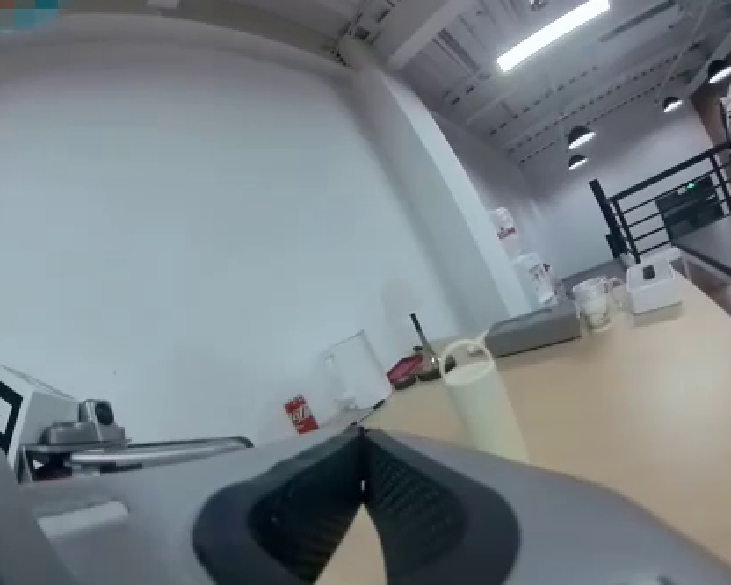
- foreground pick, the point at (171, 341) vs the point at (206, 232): the point at (171, 341)
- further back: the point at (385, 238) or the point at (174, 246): the point at (385, 238)
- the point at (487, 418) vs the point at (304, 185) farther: the point at (304, 185)
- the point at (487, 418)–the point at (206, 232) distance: 84.0cm
